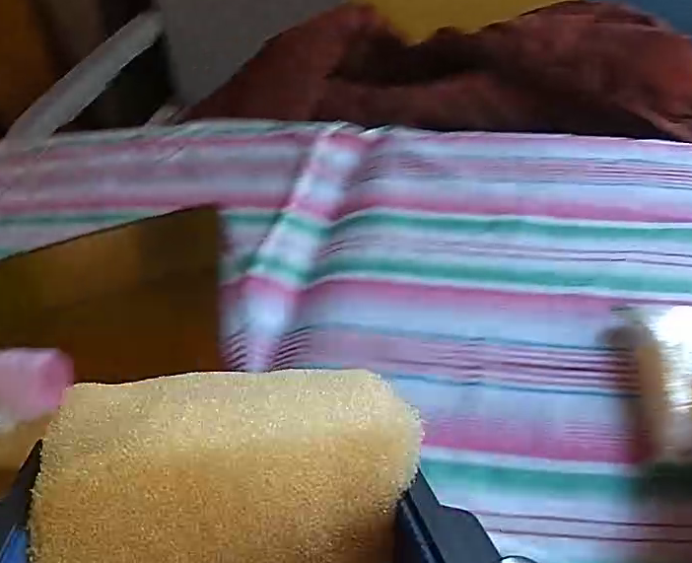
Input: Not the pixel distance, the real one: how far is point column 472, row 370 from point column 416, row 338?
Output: 3.9 cm.
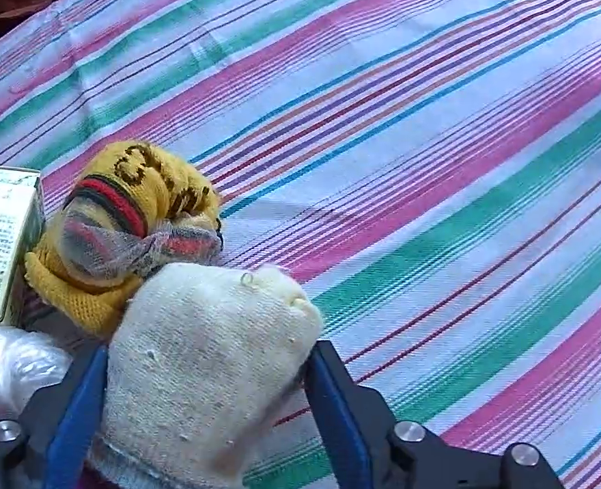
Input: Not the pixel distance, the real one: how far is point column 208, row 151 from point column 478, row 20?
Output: 15.7 cm.
